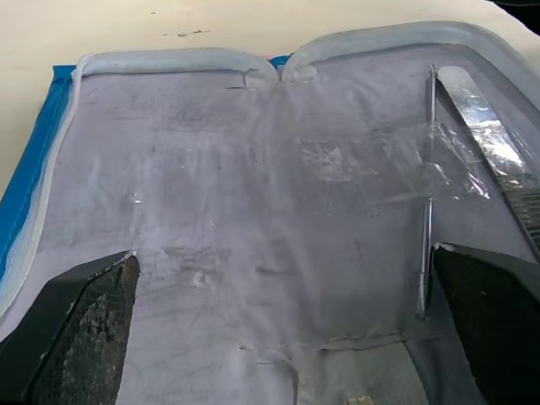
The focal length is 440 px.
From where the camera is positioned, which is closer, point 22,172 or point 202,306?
point 202,306

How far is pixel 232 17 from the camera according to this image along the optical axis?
0.750 ft

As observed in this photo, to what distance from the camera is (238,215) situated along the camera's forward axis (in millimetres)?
120

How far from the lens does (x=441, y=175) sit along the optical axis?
0.417 ft

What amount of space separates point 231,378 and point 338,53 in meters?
0.140

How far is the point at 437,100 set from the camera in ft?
0.505

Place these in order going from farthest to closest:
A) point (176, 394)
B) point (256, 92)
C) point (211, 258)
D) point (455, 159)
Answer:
point (256, 92) → point (455, 159) → point (211, 258) → point (176, 394)

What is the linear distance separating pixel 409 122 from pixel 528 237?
53 millimetres

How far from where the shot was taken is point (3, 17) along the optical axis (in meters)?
0.239

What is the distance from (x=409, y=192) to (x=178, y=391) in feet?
0.262

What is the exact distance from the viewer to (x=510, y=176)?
12.5cm

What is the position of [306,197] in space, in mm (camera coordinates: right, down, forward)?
(10, -1, 124)

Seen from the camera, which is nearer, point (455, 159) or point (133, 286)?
point (133, 286)

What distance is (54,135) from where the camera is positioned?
148mm

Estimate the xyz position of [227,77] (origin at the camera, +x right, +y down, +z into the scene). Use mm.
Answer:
(-17, -49, 173)

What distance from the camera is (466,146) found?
13.6 centimetres

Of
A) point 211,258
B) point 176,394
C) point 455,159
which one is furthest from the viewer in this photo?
point 455,159

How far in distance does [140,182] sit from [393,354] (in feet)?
0.281

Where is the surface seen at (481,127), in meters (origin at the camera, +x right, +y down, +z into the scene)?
(0.067, -0.024, 0.142)

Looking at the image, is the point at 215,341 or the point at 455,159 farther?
the point at 455,159

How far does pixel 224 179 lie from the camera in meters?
0.130

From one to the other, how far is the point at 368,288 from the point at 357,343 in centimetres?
1.4

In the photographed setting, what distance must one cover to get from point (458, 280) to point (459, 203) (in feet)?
0.114
